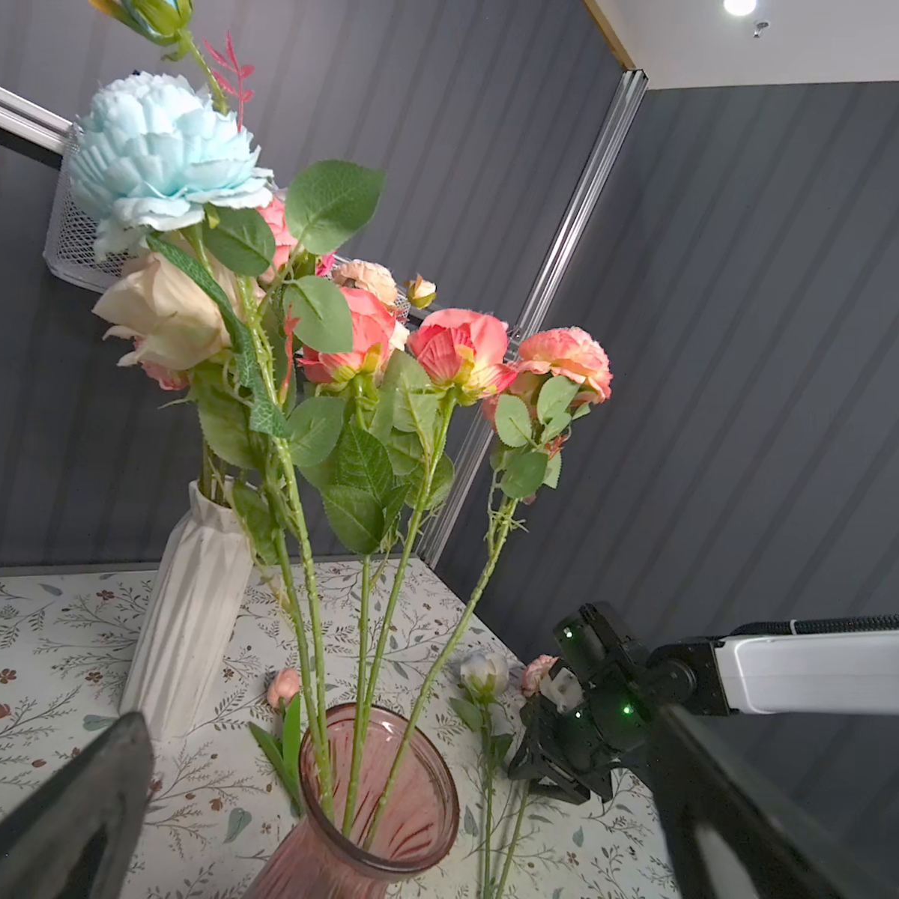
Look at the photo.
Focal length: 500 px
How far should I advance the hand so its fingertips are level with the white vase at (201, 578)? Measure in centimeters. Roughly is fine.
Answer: 29 cm
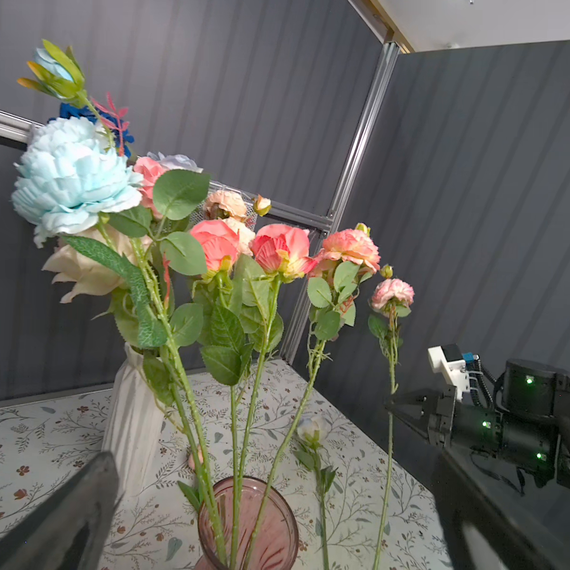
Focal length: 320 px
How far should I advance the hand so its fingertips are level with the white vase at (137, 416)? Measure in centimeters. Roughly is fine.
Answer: 28 cm
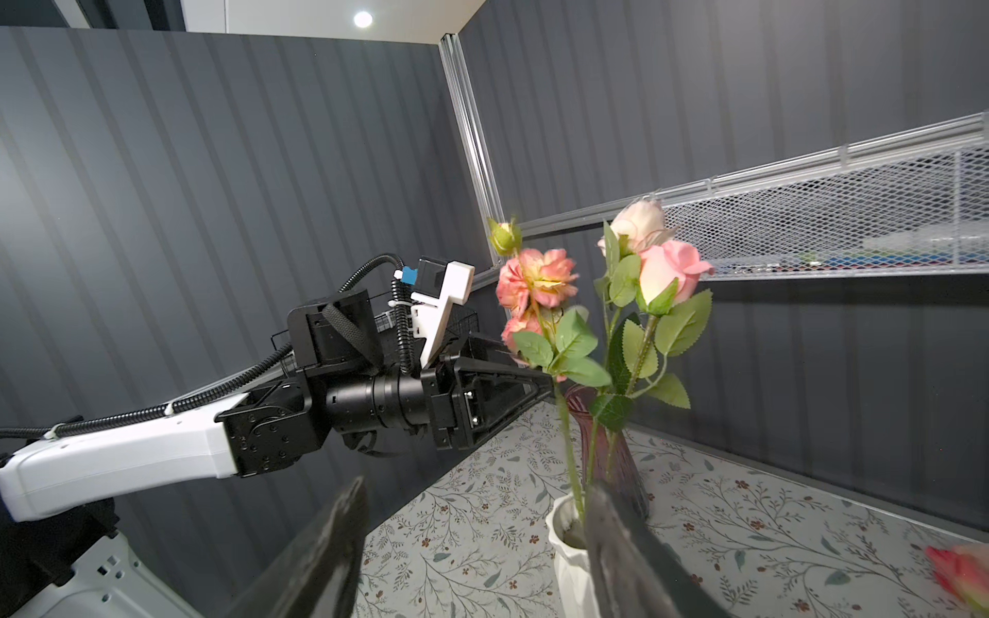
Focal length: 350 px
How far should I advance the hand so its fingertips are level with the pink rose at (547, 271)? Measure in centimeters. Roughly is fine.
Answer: 23 cm
